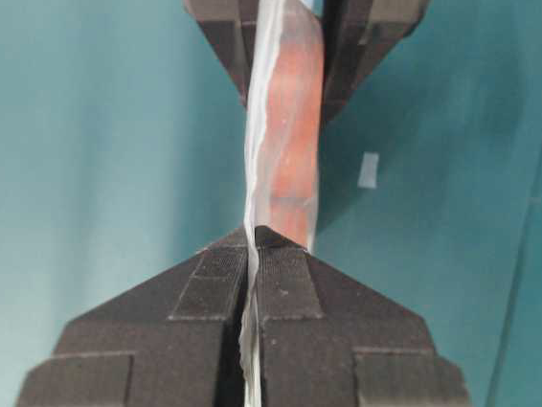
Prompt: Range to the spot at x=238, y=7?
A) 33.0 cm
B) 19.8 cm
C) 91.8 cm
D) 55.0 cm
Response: B) 19.8 cm

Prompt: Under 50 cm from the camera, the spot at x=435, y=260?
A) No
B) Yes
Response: B) Yes

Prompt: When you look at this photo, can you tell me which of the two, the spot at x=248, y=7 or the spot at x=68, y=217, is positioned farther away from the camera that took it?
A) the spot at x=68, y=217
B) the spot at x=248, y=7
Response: A) the spot at x=68, y=217

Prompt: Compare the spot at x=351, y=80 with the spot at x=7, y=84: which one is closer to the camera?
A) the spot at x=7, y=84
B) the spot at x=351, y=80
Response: B) the spot at x=351, y=80

